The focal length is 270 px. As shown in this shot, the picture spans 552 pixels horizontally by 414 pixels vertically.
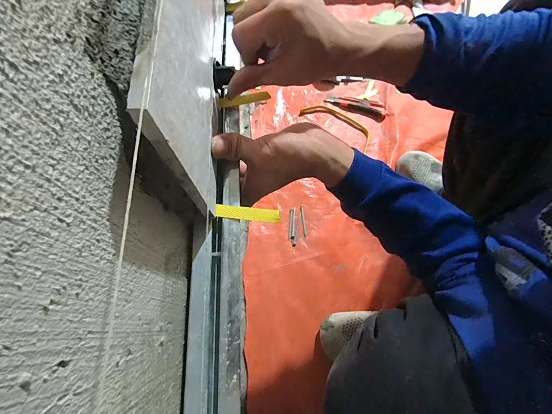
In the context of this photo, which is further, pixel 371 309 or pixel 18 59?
pixel 371 309

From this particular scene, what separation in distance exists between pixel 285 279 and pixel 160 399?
437 millimetres

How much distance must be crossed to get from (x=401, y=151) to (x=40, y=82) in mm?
743

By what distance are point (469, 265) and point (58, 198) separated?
337 millimetres

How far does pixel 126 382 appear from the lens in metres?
0.137

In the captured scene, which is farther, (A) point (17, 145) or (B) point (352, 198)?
(B) point (352, 198)

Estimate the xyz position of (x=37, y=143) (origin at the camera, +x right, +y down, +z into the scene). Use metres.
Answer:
(-0.079, -0.021, 0.091)

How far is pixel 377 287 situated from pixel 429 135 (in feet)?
1.409

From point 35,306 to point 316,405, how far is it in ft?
1.977

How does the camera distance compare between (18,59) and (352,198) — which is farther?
(352,198)

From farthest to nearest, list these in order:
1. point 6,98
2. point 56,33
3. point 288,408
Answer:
1. point 288,408
2. point 56,33
3. point 6,98

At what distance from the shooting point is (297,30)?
219mm

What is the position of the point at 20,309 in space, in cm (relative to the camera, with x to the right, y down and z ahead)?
(-7.6, 3.0, 8.2)

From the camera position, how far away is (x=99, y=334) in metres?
0.118

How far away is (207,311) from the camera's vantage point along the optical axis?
22.8 centimetres

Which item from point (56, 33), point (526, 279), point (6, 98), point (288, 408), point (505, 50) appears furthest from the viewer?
point (288, 408)

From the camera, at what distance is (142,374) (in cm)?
15.5

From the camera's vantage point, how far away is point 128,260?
5.69 inches

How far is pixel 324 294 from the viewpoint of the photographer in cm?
59.8

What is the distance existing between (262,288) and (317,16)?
496 millimetres

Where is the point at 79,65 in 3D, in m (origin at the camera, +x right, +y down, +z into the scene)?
(-0.081, -0.058, 0.113)

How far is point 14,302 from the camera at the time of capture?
0.080 m

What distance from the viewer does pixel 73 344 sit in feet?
0.336
